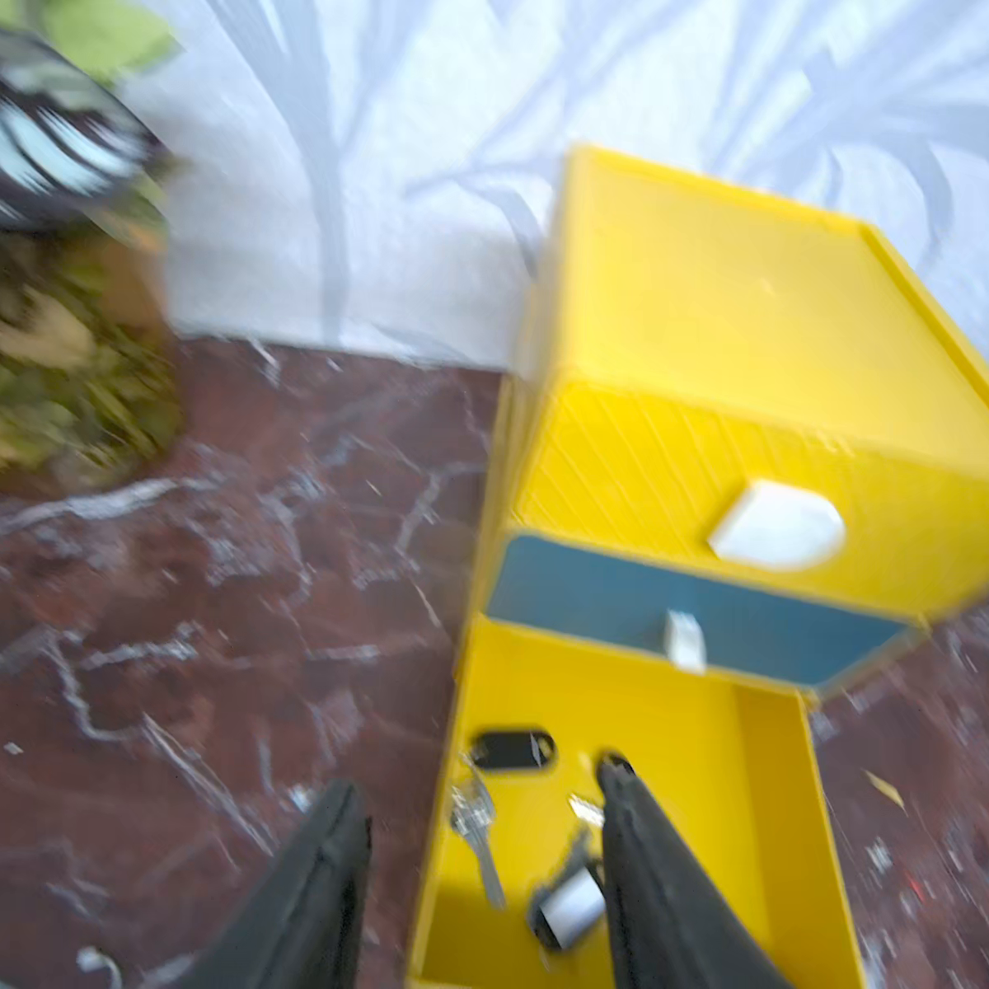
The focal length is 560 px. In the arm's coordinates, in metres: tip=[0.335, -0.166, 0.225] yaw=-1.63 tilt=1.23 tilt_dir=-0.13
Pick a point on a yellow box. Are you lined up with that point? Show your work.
Yellow box: pixel (740, 344)
Spot straight below the gripper: (382, 958)
Error right in the picture ≈ 0.098 m
Error up in the picture ≈ 0.152 m
Picture right, in the arm's axes = (cos(yaw), sin(yaw)) = (cos(-1.63), sin(-1.63)) = (-0.059, -0.998)
Picture up, in the arm's axes = (-sin(yaw), cos(yaw)) = (0.998, -0.059)
Move = error right × picture right + error up × picture up = 0.098 × (-0.059, -0.998) + 0.152 × (0.998, -0.059) = (0.146, -0.107) m
New position = tip + move = (0.335, -0.166) + (0.146, -0.107) = (0.481, -0.273) m
Distance to move = √(0.146² + (-0.107)²) = 0.181 m
Lined up (within 0.02 m)? 0.181 ≥ 0.02, so no
